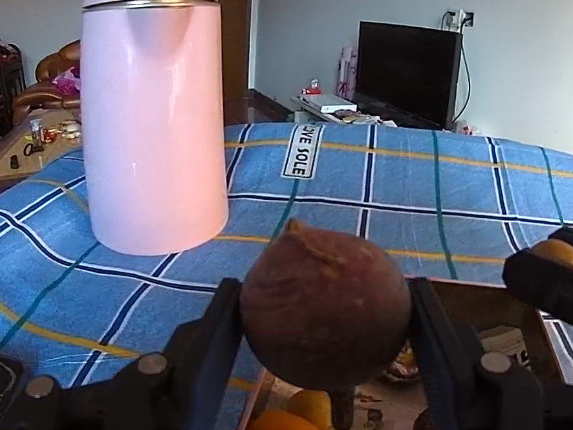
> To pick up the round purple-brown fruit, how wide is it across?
4.4 centimetres.
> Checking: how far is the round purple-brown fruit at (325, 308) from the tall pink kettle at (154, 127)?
24.0 centimetres.
